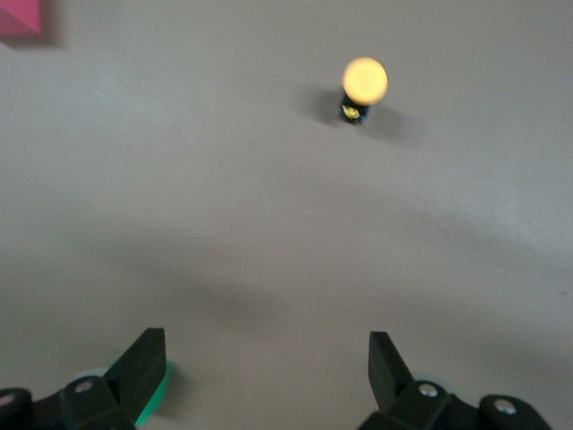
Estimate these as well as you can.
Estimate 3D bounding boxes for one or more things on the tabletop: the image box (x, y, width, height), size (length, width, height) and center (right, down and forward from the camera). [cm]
1. black bottle with yellow cap: [338, 57, 50, 67]; [4.3, 3.8, 7.4]; [7.2, -11.6, 34.4] cm

